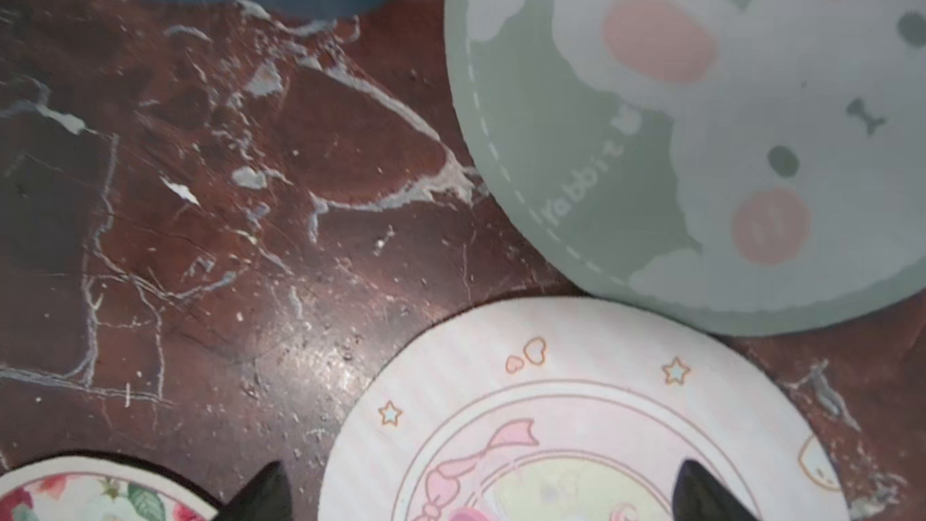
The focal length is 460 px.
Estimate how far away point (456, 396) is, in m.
0.158
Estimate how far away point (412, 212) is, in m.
0.155
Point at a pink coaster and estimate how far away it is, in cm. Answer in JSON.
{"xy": [578, 386], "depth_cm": 15.1}
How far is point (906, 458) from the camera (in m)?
0.140
